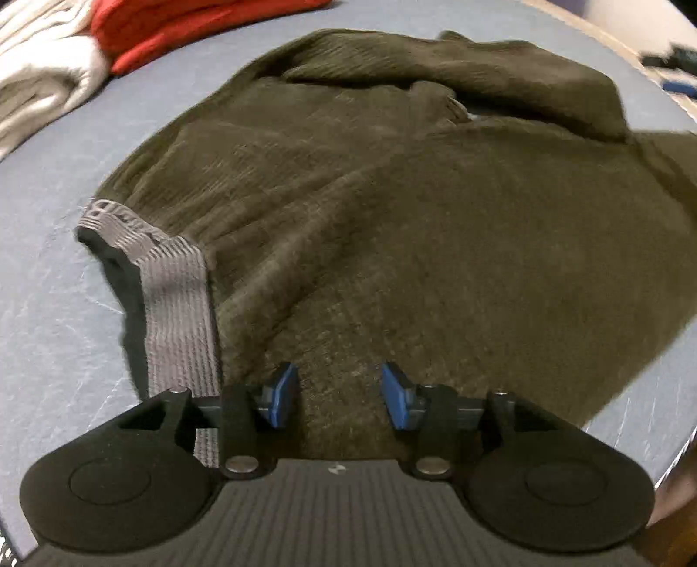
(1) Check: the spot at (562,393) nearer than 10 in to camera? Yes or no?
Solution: Yes.
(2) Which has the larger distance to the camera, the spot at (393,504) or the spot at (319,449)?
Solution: The spot at (319,449).
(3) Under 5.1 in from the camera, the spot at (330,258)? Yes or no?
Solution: No.
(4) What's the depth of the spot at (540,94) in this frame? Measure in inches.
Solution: 9.7 in.
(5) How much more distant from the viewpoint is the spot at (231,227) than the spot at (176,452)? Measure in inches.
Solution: 5.5 in.
